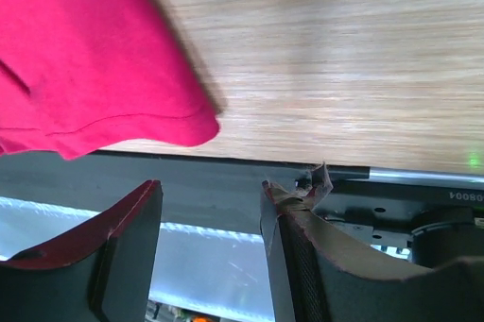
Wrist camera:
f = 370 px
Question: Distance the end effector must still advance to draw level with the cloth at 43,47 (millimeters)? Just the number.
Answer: 70

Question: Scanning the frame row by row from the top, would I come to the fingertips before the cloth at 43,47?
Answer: no

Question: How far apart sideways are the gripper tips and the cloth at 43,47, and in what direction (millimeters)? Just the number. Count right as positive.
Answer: -84

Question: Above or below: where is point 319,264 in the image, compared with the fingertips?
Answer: below

